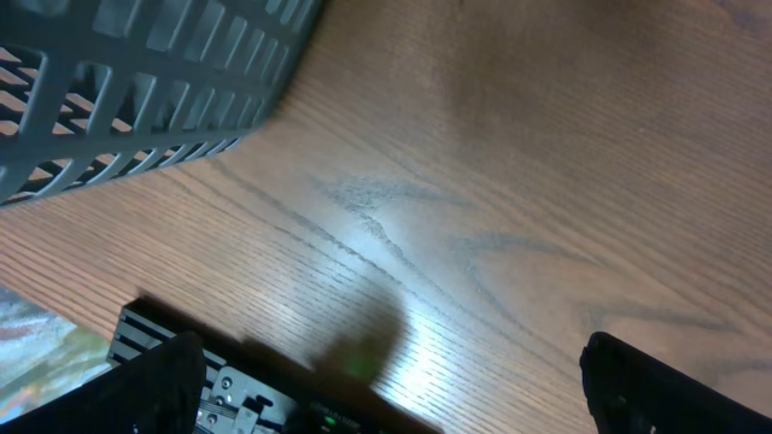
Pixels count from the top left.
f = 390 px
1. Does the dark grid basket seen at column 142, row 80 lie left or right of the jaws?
left
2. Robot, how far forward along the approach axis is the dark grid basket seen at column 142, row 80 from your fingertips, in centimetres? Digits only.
9.0
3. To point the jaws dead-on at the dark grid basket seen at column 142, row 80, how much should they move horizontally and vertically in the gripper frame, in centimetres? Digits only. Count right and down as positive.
(-9.6, -5.4)
